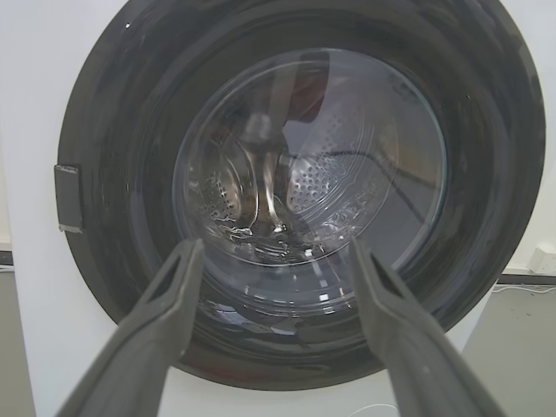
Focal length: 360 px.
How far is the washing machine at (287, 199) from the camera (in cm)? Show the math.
Actual size: about 52.9 cm
Opposite edges: (7, 199), (535, 199)
Size in pixels = 535 - 7 = 528 px
Distance from the camera = focal length * actual size / size in pixels = 360 * 52.9 / 528 = 36.1 cm
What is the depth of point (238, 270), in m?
0.419
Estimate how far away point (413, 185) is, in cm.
42.1
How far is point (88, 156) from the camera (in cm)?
30.2
